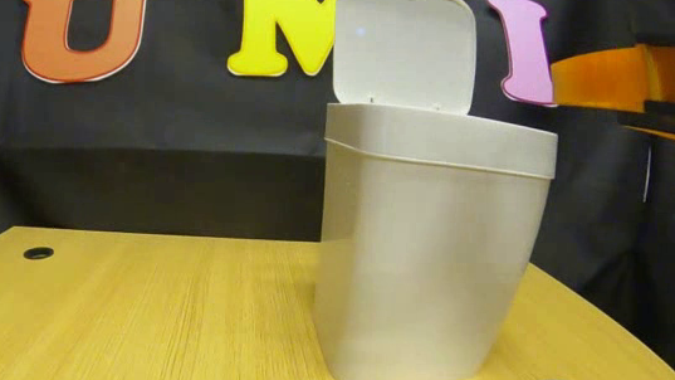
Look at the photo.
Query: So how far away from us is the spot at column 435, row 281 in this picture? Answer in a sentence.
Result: The camera is 30.7 cm from the spot at column 435, row 281.
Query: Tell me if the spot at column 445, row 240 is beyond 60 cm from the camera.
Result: no
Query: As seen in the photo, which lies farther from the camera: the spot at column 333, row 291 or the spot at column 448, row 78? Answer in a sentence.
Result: That's the spot at column 448, row 78.
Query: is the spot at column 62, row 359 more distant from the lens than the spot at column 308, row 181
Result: no
